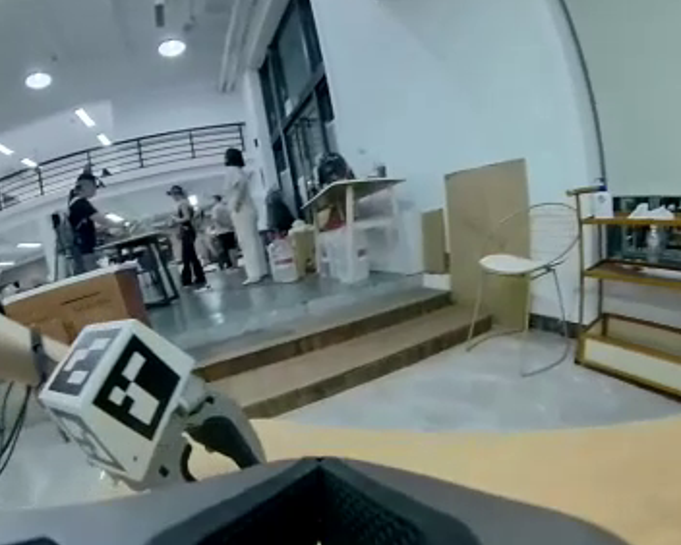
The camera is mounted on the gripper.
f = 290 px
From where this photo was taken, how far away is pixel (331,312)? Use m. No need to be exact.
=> 1.92 m.
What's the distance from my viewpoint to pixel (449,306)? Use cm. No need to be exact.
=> 201 cm.
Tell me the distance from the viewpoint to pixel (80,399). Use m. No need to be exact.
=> 0.12 m.
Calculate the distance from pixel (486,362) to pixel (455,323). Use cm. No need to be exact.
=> 36 cm.
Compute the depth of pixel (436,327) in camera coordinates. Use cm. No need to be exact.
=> 167 cm.
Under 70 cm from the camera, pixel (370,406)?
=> No.
